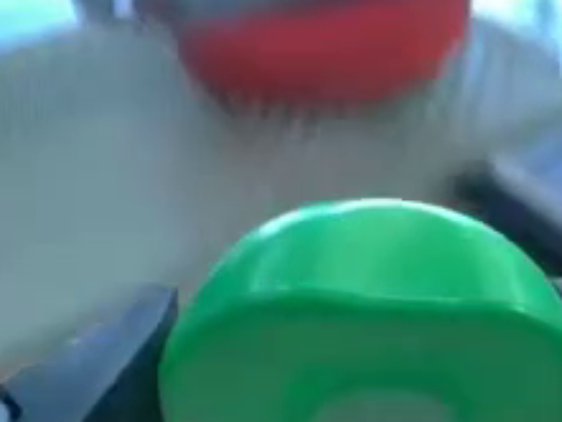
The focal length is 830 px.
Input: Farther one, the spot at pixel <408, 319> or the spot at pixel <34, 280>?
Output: The spot at pixel <34, 280>.
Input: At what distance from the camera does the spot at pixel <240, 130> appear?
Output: 358 mm or so.
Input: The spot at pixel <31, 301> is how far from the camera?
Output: Approximately 294 mm.
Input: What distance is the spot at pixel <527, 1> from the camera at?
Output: I'd say 2430 mm.
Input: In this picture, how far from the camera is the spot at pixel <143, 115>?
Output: About 378 mm.
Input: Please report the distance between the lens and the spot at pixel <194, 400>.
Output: Roughly 92 mm from the viewpoint.
